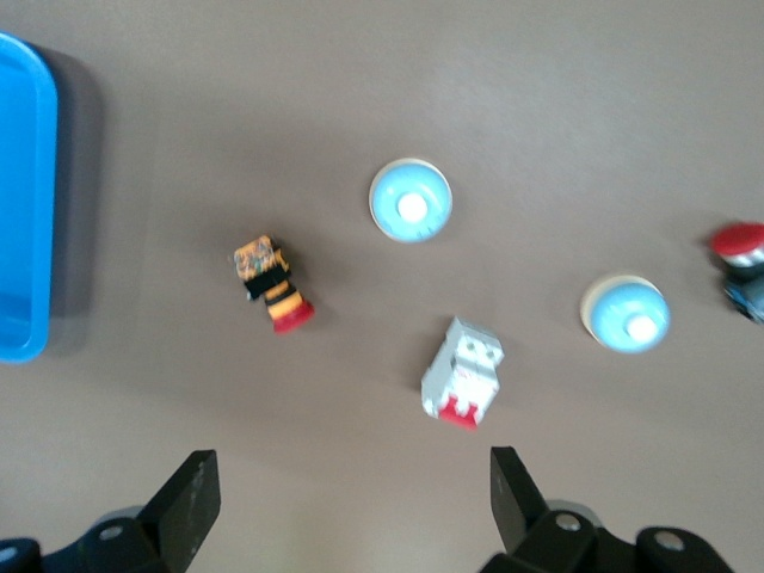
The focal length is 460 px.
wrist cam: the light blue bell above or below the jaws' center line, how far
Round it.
Up: 10 centimetres.

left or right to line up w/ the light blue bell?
Right.

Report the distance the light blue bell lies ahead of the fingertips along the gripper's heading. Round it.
18 centimetres.

